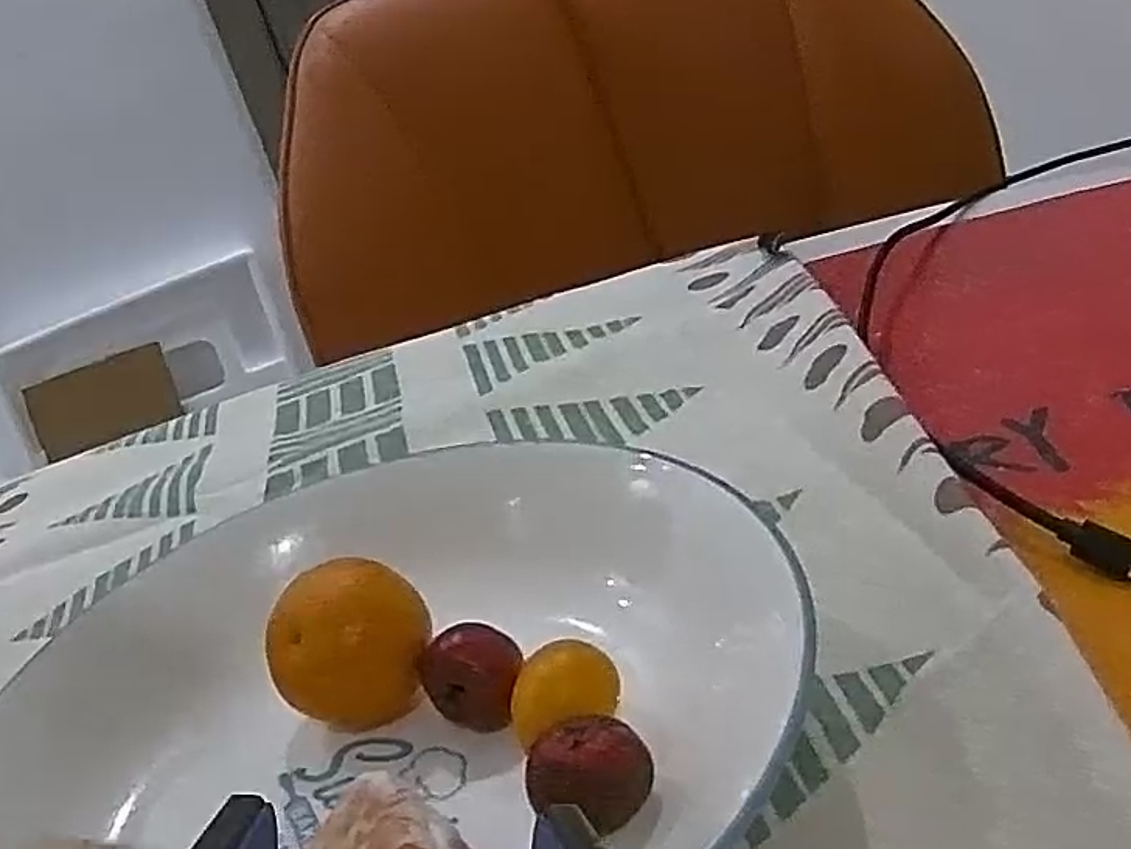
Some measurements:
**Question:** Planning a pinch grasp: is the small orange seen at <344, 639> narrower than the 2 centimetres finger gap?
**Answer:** no

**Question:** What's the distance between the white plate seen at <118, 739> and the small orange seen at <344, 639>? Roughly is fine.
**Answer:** 8 centimetres

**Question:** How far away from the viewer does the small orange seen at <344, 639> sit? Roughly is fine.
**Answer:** 28 centimetres

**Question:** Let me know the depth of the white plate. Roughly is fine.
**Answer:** 31 centimetres

